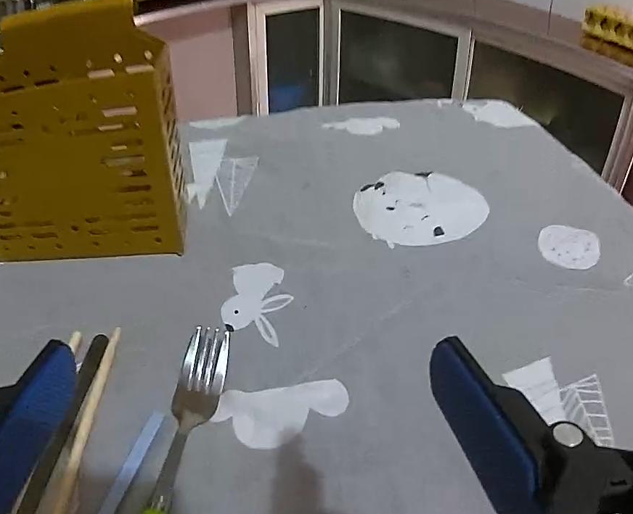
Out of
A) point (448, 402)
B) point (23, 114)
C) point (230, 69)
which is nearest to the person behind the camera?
point (448, 402)

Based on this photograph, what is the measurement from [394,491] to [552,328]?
0.146 m

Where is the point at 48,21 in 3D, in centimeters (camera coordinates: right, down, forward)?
(-18.1, -16.1, 23.5)

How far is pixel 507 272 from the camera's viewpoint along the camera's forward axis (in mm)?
291

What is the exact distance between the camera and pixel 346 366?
234 mm

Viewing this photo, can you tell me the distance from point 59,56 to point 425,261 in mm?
293

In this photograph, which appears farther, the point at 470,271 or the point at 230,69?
the point at 230,69

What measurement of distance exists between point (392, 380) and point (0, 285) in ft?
0.862

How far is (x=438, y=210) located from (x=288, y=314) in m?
0.154

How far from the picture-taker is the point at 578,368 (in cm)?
23.0

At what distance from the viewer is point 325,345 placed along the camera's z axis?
0.801 feet

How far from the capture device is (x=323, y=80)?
152.5 centimetres

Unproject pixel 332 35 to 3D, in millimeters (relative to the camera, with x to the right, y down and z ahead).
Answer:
(74, -746, 1393)

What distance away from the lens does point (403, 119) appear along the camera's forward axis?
45.4cm

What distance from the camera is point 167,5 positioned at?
3.280 ft

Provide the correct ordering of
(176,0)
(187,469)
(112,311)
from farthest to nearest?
(176,0), (112,311), (187,469)

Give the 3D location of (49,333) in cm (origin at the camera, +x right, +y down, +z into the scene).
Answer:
(-15.7, 5.0, 23.1)

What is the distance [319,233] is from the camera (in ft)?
1.028

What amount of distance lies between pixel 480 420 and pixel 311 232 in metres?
0.235

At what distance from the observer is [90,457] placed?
179 millimetres

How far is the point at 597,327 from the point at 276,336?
209mm

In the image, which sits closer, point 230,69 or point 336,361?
point 336,361
